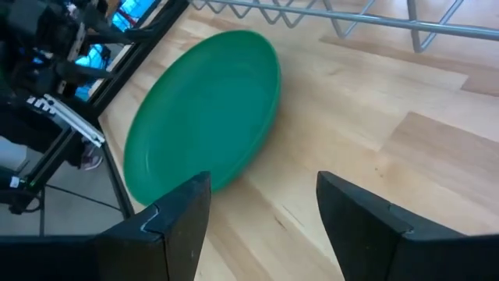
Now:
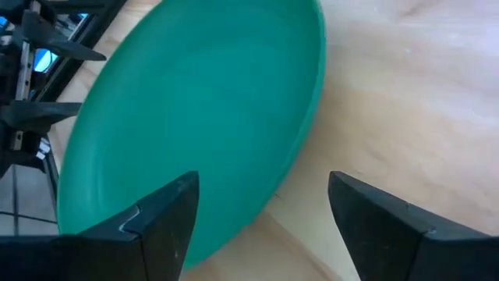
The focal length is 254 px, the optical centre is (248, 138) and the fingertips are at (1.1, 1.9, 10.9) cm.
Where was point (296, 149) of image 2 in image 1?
[258, 140]
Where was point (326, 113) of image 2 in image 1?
[280, 123]
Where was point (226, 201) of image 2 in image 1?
[225, 171]
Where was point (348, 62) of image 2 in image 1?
[295, 95]
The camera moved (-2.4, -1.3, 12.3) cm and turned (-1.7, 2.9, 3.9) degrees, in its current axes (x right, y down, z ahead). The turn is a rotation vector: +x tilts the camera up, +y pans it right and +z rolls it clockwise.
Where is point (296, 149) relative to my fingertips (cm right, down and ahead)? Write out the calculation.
Match in image 1: (258, 140)
Lens distortion: small
Without the rotation = (258, 140) rotated by (1.7, -2.9, -3.9) degrees = (245, 132)
Shift in x = 245 − 296 = -51 px
Pixels from centre = 245 − 248 = -3 px
Depth = (focal length × move right − pixels from centre × move ahead) ÷ shift = (254 × (-2.4) − (-3) × 12.3) ÷ (-51) = (-609.6 − (-36.9)) ÷ (-51) = -572.7 ÷ (-51) = 11.2 cm
Right of the camera = (x − centre x) × depth ÷ focal length = (296 − 248) × 11.2 ÷ 254 = 2.1 cm
Down from the camera = (y − centre y) × depth ÷ focal length = (149 − 138) × 11.2 ÷ 254 = 0.5 cm
Offset = (right, down, depth) − fingertips = (2.1, 0.5, 11.2) − (1.1, 1.9, 10.9) = (1.0, -1.4, 0.3) cm
Would closing now pinch that exact spot? maybe
